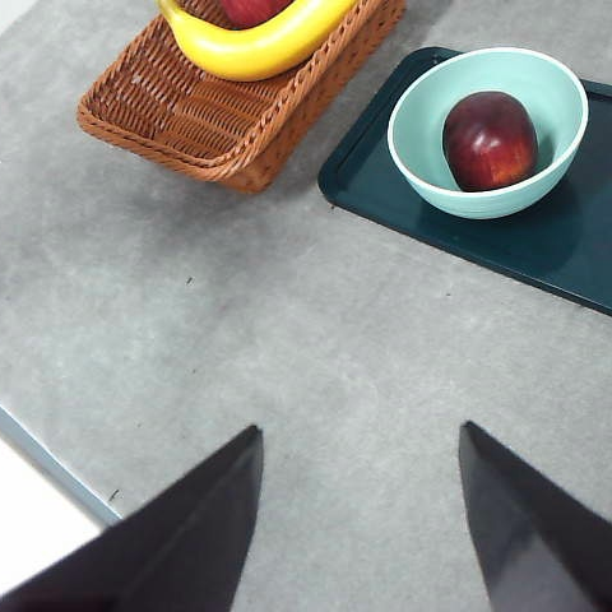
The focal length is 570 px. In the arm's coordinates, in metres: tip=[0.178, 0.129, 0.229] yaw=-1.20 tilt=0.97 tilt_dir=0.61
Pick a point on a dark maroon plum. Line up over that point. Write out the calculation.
Dark maroon plum: at (488, 142)
Going straight down, the gripper lands at: (485, 574)
Offset right in the image ≈ 0.034 m
Offset up in the image ≈ 0.228 m
Image right, in the arm's axes = (cos(yaw), sin(yaw)) = (cos(-1.20), sin(-1.20)) = (0.362, -0.932)
Image up, in the arm's axes = (-sin(yaw), cos(yaw)) = (0.932, 0.362)
Move = offset right × image right + offset up × image up = 0.034 × (0.362, -0.932) + 0.228 × (0.932, 0.362) = (0.225, 0.051) m
Goal = tip + move = (0.178, 0.129) + (0.225, 0.051) = (0.403, 0.180) m
Distance to move = √(0.225² + 0.051²) = 0.231 m
Lined up before the move (within 0.02 m)? 0.231 ≥ 0.02, so no
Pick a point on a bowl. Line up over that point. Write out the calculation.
Bowl: at (556, 96)
Going straight down, the gripper lands at: (485, 574)
Offset right in the image ≈ 0.079 m
Offset up in the image ≈ 0.266 m
Image right, in the arm's axes = (cos(yaw), sin(yaw)) = (cos(-1.20), sin(-1.20)) = (0.362, -0.932)
Image up, in the arm's axes = (-sin(yaw), cos(yaw)) = (0.932, 0.362)
Move = offset right × image right + offset up × image up = 0.079 × (0.362, -0.932) + 0.266 × (0.932, 0.362) = (0.277, 0.023) m
Goal = tip + move = (0.178, 0.129) + (0.277, 0.023) = (0.455, 0.152) m
Distance to move = √(0.277² + 0.023²) = 0.278 m
Lined up before the move (within 0.02 m)? 0.278 ≥ 0.02, so no
